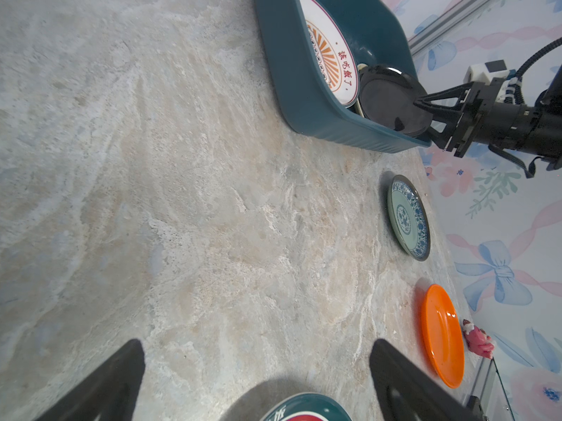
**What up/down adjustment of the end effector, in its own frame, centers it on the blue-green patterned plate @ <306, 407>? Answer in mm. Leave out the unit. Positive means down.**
136

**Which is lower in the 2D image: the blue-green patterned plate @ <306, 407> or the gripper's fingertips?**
the blue-green patterned plate @ <306, 407>

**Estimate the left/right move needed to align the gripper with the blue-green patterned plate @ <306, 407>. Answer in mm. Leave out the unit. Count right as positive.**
38

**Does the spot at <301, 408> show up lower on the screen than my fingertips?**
yes

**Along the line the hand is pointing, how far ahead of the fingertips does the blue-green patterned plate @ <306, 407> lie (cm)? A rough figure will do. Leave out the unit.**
5

